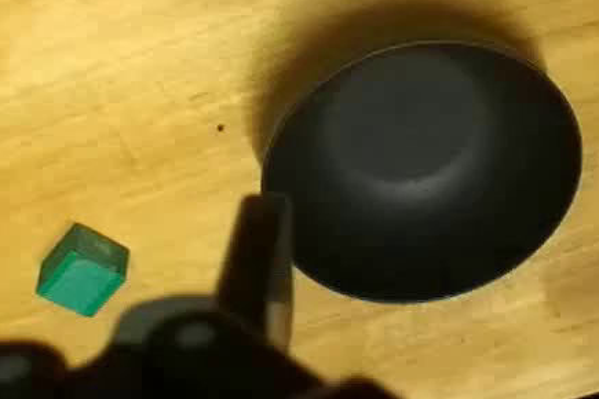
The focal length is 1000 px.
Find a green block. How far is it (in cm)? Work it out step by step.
Position in the image: (87, 260)
Edge pixels: (65, 308), (101, 235)
Span in pixels = √((101 - 65)² + (308 - 235)²) = 81 px
True span ≈ 4.8 cm
Depth = focal length × true span / span in pixels = 1000 × 4.8 / 81 = 59.3 cm
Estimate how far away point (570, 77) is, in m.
0.582
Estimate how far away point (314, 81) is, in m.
0.509
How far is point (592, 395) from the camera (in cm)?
75.3
